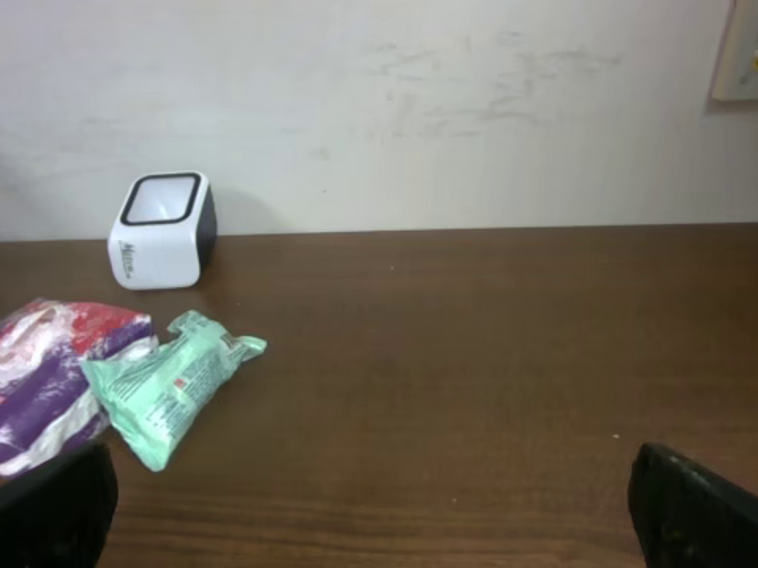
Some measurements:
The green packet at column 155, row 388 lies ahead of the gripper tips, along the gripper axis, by 19 centimetres.
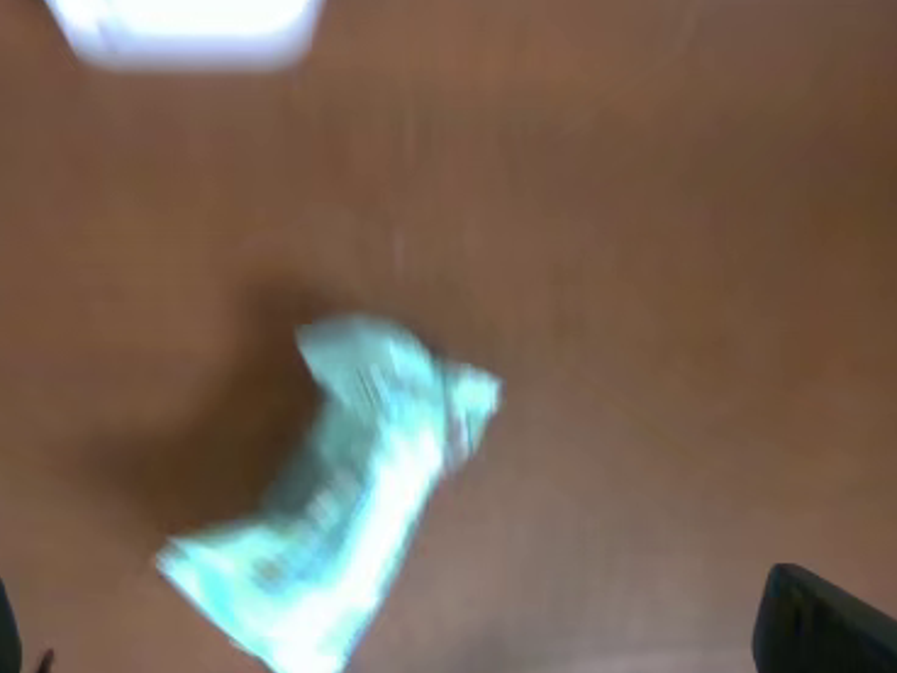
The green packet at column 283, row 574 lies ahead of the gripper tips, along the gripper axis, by 10 centimetres.
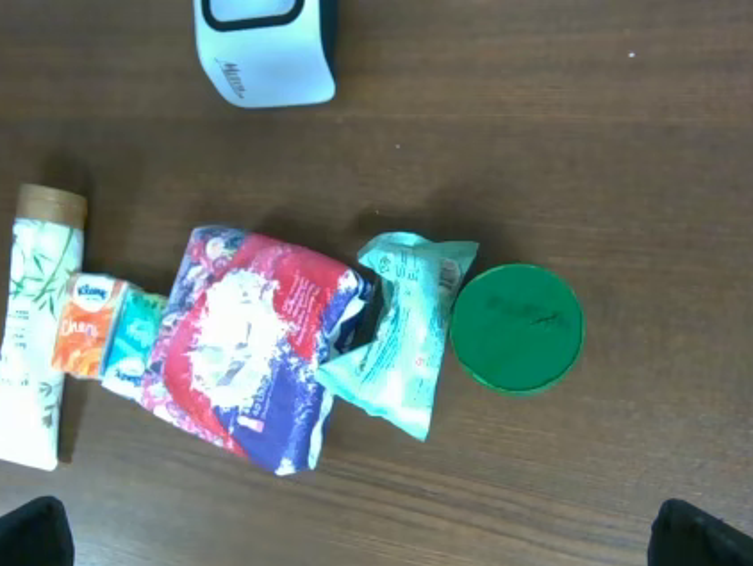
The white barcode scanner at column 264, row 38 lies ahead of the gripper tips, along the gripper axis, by 35 centimetres.
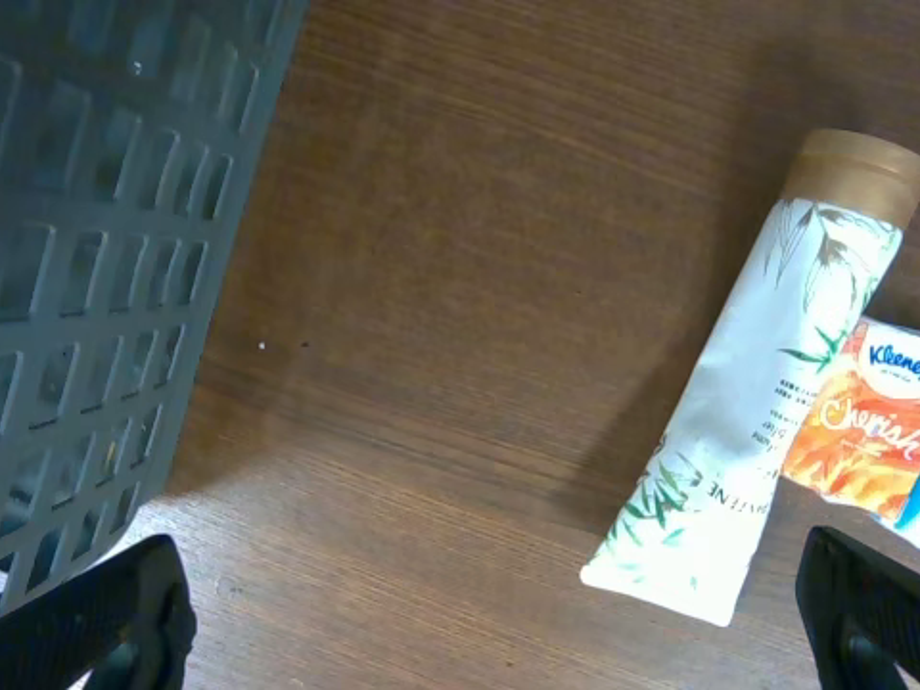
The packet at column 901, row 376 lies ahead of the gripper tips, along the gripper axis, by 15 centimetres.
